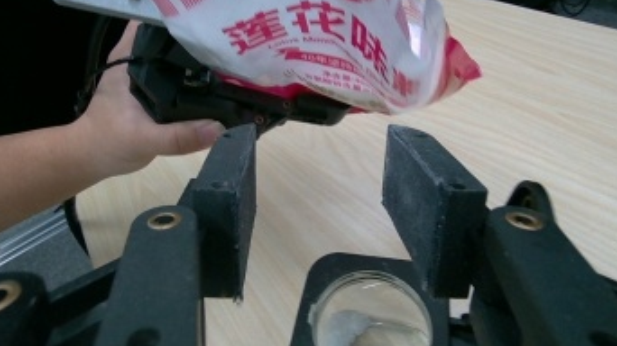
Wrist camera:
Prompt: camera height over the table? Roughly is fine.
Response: It's 28 centimeters up.

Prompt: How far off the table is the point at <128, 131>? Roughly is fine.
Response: Its height is 15 centimeters.

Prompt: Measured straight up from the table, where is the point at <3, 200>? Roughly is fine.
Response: Its height is 11 centimeters.

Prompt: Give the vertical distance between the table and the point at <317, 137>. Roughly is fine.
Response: It's 0 centimeters up.

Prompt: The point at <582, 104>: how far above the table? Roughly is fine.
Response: Its height is 0 centimeters.

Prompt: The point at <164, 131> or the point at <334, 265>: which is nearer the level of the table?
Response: The point at <334, 265> is lower.

